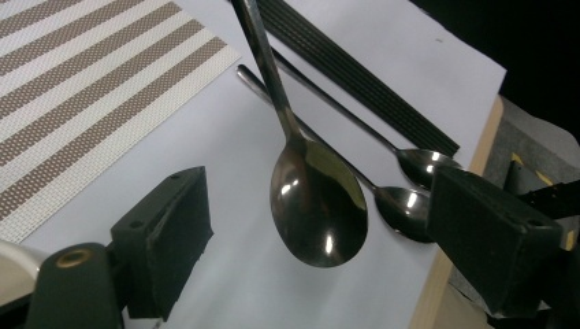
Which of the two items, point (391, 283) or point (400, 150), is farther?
point (400, 150)

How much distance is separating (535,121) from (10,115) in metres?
1.88

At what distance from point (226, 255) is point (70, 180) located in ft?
0.31

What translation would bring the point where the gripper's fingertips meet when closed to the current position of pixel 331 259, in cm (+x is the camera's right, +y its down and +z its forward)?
(0.7, 3.0, 0.5)

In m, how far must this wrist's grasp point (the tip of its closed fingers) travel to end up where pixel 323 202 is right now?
0.01

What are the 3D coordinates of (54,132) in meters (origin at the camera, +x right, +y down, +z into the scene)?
(-0.135, -0.018, 0.168)

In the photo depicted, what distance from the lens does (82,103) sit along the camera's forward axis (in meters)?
0.18

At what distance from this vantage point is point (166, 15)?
223mm

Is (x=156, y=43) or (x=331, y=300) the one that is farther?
(x=156, y=43)

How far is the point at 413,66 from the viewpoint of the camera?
27.9 centimetres

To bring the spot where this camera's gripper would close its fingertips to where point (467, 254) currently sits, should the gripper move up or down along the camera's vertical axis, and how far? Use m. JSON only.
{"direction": "down", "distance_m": 0.017}

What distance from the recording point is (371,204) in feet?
0.68

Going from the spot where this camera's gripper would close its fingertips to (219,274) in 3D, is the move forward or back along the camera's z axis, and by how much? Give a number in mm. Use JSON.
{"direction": "forward", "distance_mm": 49}

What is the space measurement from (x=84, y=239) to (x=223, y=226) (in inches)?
2.78

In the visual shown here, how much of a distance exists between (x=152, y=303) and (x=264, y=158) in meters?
0.14

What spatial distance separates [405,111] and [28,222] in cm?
26.0

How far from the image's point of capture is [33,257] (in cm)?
8.8

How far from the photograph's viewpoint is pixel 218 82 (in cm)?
21.2

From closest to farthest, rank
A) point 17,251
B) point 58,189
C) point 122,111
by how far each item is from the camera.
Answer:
point 17,251 → point 58,189 → point 122,111

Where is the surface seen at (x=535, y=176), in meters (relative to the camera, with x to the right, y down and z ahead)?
(1.050, 0.050, 1.262)

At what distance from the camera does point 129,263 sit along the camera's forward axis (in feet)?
0.21

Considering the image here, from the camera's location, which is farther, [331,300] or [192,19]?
[192,19]

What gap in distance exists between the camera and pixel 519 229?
6.4 cm

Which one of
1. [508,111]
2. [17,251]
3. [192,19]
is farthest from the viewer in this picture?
[508,111]

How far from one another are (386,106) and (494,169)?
1.27 metres

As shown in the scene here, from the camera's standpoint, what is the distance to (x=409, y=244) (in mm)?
202

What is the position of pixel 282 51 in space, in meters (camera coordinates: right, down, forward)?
(-0.007, -0.092, 0.241)
